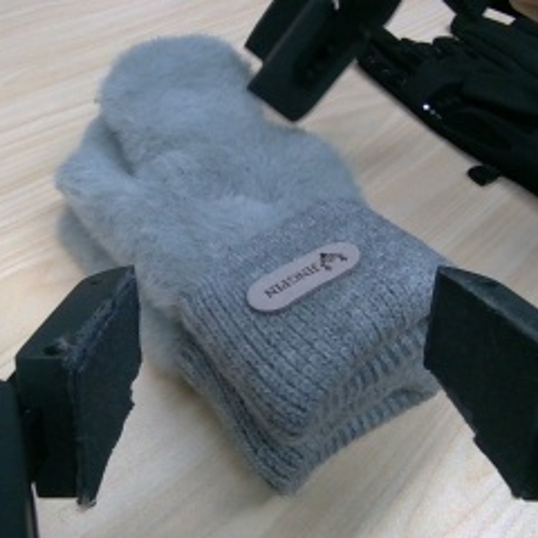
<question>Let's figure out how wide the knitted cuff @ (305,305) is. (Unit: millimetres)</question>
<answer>about 77mm</answer>
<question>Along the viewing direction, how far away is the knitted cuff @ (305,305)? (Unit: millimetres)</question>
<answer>about 150mm</answer>
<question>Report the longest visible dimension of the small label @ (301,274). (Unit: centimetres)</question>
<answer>about 4.2cm</answer>
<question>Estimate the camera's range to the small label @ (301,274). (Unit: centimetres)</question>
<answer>about 15.6cm</answer>
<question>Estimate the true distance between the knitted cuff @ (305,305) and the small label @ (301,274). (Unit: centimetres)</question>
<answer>about 1.1cm</answer>
